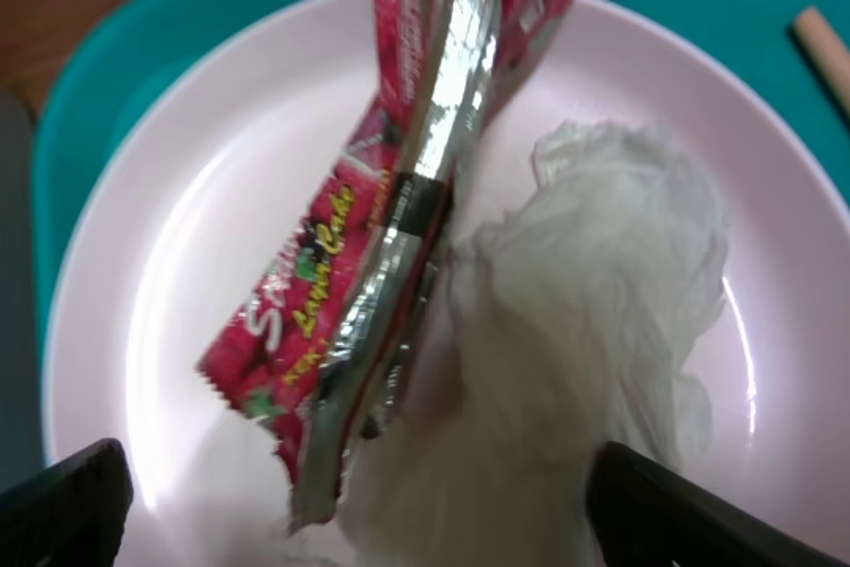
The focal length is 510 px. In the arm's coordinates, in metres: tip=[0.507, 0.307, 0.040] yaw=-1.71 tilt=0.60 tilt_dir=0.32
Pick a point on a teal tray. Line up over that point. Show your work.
Teal tray: at (158, 37)
Spot straight below the gripper: (396, 436)
Gap right in the image ≈ -0.073 m
Gap up in the image ≈ 0.114 m
Image right, in the arm's axes = (cos(yaw), sin(yaw)) = (cos(-1.71), sin(-1.71)) = (-0.139, -0.990)
Image up, in the arm's axes = (-sin(yaw), cos(yaw)) = (0.990, -0.139)
Move = gap right * image right + gap up * image up = -0.073 * (-0.139, -0.990) + 0.114 * (0.990, -0.139) = (0.123, 0.056) m
New position = tip + move = (0.507, 0.307) + (0.123, 0.056) = (0.630, 0.363) m
Distance to move = sqrt(0.123^2 + 0.056^2) = 0.135 m
Lined up already (within 0.02 m)? 0.135 >= 0.02, so no
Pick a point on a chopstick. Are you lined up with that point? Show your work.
Chopstick: at (831, 60)
Spot straight below the gripper: (396, 436)
Gap right in the image ≈ 0.094 m
Gap up in the image ≈ 0.082 m
Image right, in the arm's axes = (cos(yaw), sin(yaw)) = (cos(-1.71), sin(-1.71)) = (-0.139, -0.990)
Image up, in the arm's axes = (-sin(yaw), cos(yaw)) = (0.990, -0.139)
Move = gap right * image right + gap up * image up = 0.094 * (-0.139, -0.990) + 0.082 * (0.990, -0.139) = (0.068, -0.104) m
New position = tip + move = (0.507, 0.307) + (0.068, -0.104) = (0.575, 0.203) m
Distance to move = sqrt(0.068^2 + (-0.104)^2) = 0.124 m
Lined up (within 0.02 m)? 0.124 >= 0.02, so no
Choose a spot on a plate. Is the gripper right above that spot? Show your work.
Plate: at (216, 170)
Spot straight below the gripper: (396, 436)
Gap right in the image ≈ -0.047 m
Gap up in the image ≈ 0.068 m
Image right, in the arm's axes = (cos(yaw), sin(yaw)) = (cos(-1.71), sin(-1.71)) = (-0.139, -0.990)
Image up, in the arm's axes = (-sin(yaw), cos(yaw)) = (0.990, -0.139)
Move = gap right * image right + gap up * image up = -0.047 * (-0.139, -0.990) + 0.068 * (0.990, -0.139) = (0.074, 0.037) m
New position = tip + move = (0.507, 0.307) + (0.074, 0.037) = (0.581, 0.344) m
Distance to move = sqrt(0.074^2 + 0.037^2) = 0.083 m
Lined up (within 0.02 m)? 0.083 >= 0.02, so no
